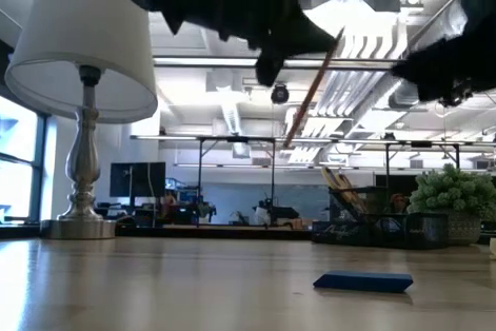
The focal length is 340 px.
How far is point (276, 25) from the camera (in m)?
0.387
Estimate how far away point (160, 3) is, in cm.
44.5
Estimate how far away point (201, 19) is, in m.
0.429
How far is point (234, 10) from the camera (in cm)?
40.8
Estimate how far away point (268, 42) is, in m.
0.434
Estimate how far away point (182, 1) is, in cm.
42.2
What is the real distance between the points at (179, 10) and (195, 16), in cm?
2.2
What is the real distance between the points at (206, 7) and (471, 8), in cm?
28.8
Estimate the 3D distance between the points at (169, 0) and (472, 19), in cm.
34.3
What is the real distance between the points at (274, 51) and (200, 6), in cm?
10.4
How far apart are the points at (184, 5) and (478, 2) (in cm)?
32.1
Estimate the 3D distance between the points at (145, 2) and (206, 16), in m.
0.087
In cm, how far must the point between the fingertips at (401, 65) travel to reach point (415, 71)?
2.7
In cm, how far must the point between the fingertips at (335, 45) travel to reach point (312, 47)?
2.9
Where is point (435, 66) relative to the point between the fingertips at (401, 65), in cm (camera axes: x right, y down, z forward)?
2.2, 0.7, -1.8
